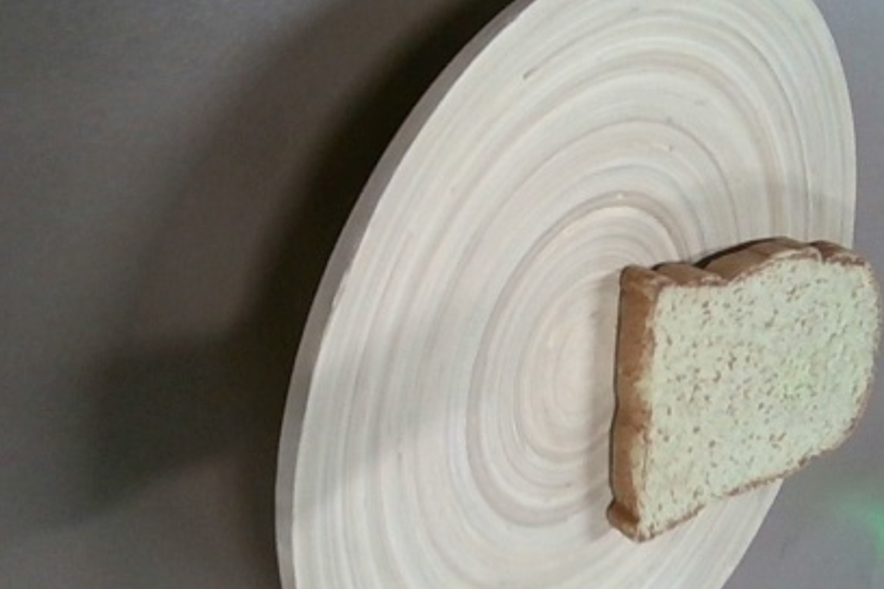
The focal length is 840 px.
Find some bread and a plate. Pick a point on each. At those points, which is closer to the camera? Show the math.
Bread: pixel (746, 380), depth ≈ 35.9 cm
Plate: pixel (443, 483), depth ≈ 27.6 cm
Depths: 27.6 < 35.9
Closer to the camera: plate
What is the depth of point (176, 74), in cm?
18.9
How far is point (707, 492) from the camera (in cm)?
36.6
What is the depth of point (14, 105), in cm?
16.8
